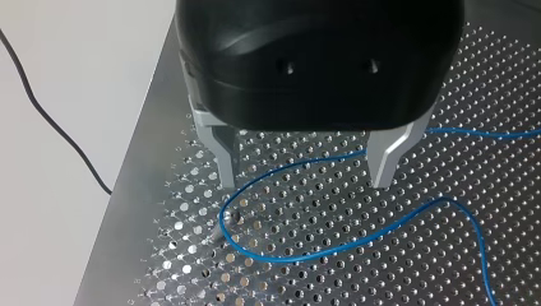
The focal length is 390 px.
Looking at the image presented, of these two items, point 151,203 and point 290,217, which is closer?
point 151,203

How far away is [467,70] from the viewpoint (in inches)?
20.99

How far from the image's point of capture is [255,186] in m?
0.429

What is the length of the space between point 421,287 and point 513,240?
146mm

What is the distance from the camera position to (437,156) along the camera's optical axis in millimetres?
491

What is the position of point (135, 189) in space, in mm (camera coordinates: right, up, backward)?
(-144, -25, -402)

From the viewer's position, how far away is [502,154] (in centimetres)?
51.0

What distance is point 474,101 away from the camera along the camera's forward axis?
0.524m

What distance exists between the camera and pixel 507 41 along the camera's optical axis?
1.844ft

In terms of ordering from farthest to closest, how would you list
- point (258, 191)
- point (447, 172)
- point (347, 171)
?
point (447, 172) → point (347, 171) → point (258, 191)

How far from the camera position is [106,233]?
0.386 m

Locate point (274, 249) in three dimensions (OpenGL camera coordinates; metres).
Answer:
(0.000, -0.091, -0.417)

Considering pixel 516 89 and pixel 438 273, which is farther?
pixel 516 89

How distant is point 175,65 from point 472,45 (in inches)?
16.13

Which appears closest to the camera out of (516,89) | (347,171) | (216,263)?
(216,263)

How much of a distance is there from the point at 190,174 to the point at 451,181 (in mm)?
317

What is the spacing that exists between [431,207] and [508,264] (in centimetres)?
11.8

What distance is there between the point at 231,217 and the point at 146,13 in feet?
0.873

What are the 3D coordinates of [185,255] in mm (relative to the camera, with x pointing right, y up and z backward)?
(-91, -93, -396)

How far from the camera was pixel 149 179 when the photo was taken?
407mm

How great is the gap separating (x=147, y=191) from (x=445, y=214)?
0.348m

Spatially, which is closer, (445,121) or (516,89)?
(445,121)

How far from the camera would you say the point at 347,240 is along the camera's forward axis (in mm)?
437
